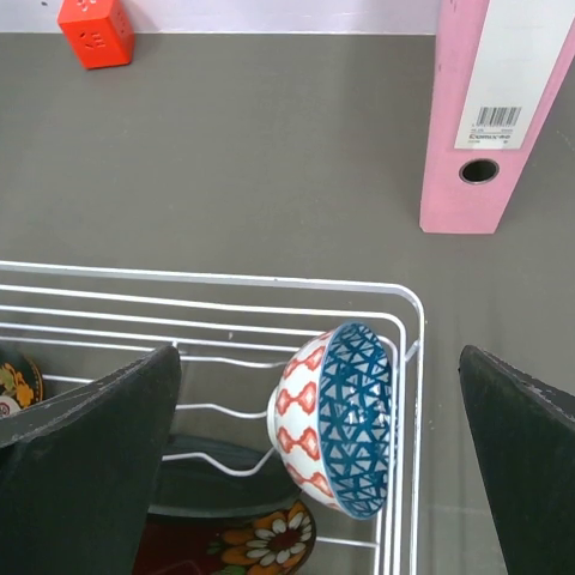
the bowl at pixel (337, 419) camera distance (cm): 30.2
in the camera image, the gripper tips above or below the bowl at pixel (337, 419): above
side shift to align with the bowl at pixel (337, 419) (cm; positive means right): 0.8
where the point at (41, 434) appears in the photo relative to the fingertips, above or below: below
